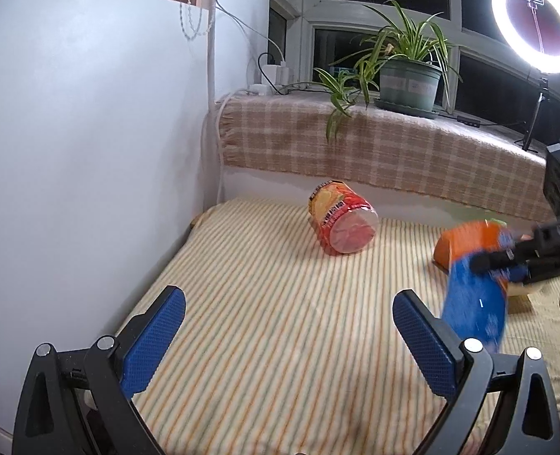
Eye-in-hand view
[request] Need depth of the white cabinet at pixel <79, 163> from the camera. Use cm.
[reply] 21.6 cm
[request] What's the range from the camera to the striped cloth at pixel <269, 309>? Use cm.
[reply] 28.1 cm
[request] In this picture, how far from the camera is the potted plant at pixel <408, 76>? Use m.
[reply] 0.391 m
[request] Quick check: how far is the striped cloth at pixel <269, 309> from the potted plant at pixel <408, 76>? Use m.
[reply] 0.483 m
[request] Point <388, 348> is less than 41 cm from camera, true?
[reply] yes
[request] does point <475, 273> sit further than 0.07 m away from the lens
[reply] yes
